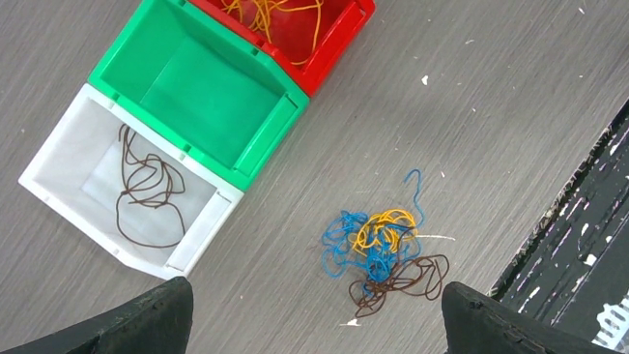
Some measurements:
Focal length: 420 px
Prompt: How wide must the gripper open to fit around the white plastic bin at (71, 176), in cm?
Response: 11.8

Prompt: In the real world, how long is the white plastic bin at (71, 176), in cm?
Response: 18.6

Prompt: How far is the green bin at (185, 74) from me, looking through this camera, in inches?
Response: 18.8

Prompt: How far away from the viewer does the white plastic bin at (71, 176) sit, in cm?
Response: 45.5

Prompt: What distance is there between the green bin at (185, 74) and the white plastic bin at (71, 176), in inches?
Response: 6.7

